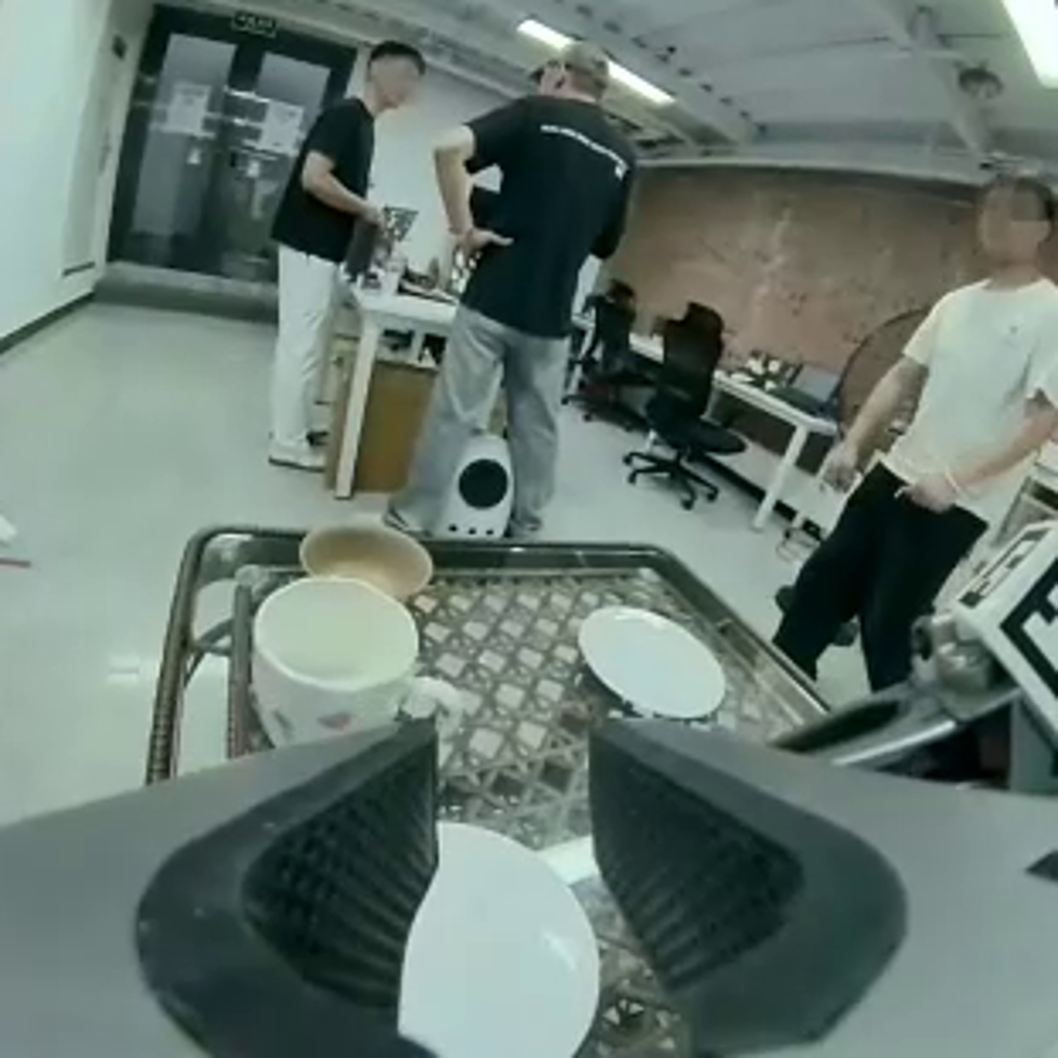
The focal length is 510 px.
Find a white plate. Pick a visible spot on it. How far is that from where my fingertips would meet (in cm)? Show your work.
Where the fingertips would meet: at (547, 705), depth ~ 11.0 cm
White plate: at (637, 654), depth ~ 50.4 cm
Forward = object depth - fingertip depth = 50.4 - 11.0 = 39.4 cm
Right of the fingertips ~ 12.2 cm
Down from the fingertips ~ 13.8 cm
Total distance = sqrt(forward**2 + right**2 + down**2) = sqrt(39.4**2 + 12.2**2 + 13.8**2) = 43.5 cm
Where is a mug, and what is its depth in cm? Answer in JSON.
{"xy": [335, 651], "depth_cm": 34.3}
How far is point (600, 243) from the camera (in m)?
1.542
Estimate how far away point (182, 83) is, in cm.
352.8
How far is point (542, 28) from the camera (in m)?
2.625
